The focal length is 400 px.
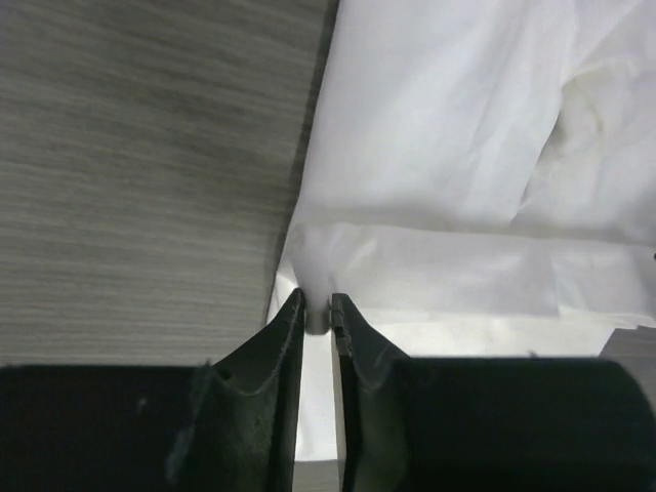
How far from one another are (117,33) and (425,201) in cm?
13.0

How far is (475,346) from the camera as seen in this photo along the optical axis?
0.750 ft

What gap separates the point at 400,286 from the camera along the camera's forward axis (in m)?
0.190

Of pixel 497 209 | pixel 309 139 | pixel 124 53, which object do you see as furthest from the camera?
pixel 497 209

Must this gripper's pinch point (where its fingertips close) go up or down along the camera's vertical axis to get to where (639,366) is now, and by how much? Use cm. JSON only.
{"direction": "down", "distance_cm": 7.6}

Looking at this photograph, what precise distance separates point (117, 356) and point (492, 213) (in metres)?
0.190

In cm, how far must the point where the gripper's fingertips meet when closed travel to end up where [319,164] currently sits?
5.3

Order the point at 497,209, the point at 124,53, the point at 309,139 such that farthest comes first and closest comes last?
the point at 497,209 → the point at 309,139 → the point at 124,53

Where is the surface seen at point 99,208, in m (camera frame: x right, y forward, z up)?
(-0.089, 0.155, 0.015)

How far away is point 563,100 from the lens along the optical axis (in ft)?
0.555

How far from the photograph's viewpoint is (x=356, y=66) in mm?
145

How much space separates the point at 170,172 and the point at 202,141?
0.69 inches

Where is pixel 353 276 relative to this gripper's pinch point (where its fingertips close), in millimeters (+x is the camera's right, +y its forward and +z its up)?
(14, 31, 6)

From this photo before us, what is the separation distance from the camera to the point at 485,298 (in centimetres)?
20.8

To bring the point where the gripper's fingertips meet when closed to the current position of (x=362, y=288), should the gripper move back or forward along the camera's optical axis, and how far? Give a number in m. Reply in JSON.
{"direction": "forward", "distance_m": 0.036}

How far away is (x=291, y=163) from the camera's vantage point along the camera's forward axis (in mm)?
165

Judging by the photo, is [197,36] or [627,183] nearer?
[197,36]

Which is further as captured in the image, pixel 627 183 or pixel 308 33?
pixel 627 183

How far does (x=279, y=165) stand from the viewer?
0.164 metres

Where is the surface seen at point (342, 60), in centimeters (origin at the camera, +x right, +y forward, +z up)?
(0.5, 14.4, 6.7)

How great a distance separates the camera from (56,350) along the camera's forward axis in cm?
18.1

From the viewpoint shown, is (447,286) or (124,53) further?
(447,286)

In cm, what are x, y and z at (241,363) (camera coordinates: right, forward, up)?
(-1.8, 8.1, -2.3)

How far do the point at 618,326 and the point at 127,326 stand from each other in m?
0.284

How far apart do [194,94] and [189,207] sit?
0.145 feet

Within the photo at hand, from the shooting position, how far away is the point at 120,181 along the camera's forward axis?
15.2 cm
